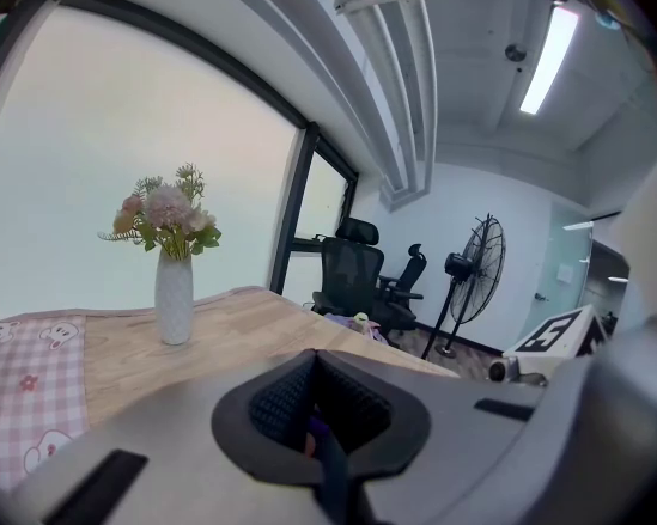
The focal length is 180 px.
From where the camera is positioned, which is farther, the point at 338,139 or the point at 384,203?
the point at 384,203

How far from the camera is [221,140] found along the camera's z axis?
718mm

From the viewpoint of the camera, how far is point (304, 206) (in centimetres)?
140.4

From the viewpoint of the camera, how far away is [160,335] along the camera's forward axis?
25.7cm

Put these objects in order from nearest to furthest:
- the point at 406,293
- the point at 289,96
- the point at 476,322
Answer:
1. the point at 289,96
2. the point at 406,293
3. the point at 476,322

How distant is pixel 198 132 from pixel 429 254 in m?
2.897

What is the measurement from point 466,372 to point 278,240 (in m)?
2.567

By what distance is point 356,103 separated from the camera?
1.054m

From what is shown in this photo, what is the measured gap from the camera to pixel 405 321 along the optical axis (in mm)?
1369

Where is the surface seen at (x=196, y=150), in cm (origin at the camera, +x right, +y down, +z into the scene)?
(-60.2, -52.9, 63.1)

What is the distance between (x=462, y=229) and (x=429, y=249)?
0.582 m

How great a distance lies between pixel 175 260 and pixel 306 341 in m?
0.350

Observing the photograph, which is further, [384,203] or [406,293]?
[384,203]

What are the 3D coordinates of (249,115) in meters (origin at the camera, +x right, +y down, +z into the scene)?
(-0.429, -0.835, 0.789)

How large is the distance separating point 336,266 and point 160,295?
114.6 centimetres

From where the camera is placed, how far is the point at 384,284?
2231 mm

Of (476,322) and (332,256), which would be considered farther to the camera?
(476,322)

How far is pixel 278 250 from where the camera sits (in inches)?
49.21

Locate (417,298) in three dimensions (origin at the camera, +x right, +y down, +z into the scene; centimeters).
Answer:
(78.3, 31.5, 150.7)

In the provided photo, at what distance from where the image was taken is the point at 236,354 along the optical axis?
1.033 feet

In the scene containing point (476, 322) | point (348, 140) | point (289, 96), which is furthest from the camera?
point (476, 322)

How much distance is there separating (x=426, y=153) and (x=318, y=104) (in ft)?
3.927

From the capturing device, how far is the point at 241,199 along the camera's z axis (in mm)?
929
